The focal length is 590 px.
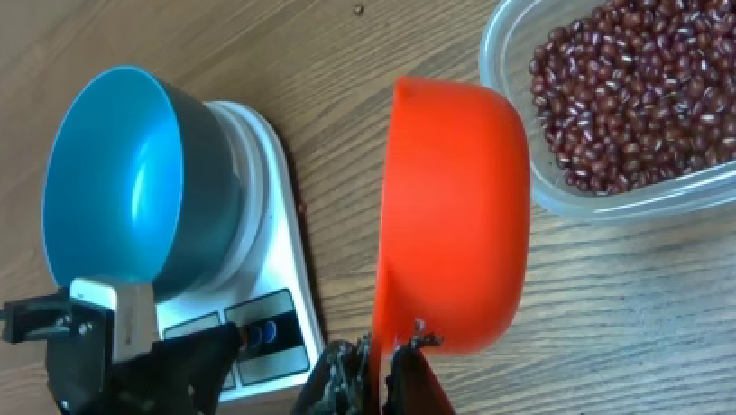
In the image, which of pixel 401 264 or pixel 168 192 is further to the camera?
pixel 168 192

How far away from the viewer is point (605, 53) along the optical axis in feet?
0.864

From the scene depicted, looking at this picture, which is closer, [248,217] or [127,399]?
[127,399]

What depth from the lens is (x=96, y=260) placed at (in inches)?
17.38

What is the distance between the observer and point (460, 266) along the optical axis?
0.103 metres

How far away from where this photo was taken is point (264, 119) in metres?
0.432

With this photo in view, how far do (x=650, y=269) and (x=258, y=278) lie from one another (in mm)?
250

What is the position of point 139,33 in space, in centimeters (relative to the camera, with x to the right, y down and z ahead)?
(-22.4, -17.2, 57.1)

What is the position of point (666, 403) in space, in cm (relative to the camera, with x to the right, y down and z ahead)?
(14.1, 9.2, 27.9)

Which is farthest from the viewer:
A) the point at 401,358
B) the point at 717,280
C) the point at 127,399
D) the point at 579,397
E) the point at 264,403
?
the point at 264,403

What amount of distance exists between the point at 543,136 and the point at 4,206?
2.200ft

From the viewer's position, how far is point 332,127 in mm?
413

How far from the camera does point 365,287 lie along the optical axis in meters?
0.388

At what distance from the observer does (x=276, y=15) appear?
0.457 metres

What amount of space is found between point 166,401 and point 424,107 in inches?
11.14

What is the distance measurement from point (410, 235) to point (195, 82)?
17.85 inches

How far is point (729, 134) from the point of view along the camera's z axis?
0.750ft

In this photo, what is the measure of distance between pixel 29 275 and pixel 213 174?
0.407 m

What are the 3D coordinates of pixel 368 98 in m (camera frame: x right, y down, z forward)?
(0.001, -0.075, 0.396)

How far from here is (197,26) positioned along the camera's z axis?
0.516m

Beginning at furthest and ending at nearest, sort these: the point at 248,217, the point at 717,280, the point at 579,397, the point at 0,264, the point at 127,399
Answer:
the point at 0,264 → the point at 248,217 → the point at 127,399 → the point at 579,397 → the point at 717,280

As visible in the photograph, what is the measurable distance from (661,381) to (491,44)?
7.06 inches

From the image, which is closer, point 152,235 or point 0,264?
point 152,235
